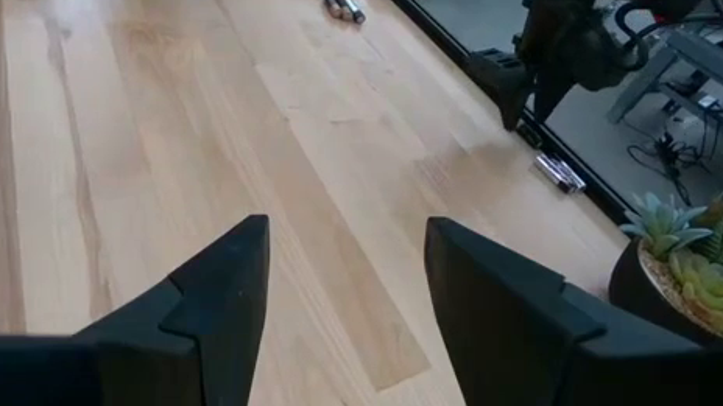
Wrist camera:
> How much more forward travel do the fingers need to be level with the potted plant in centimetres?
22.0 centimetres.
> If I wanted my jaws lined up with the potted plant, how far would I slide sideways in centimetres?
Right 29.0 centimetres.
> Please report the up or down distance, in the wrist camera image, between the gripper's pointing line and the potted plant. (in centimetres)
Down 16.0 centimetres.
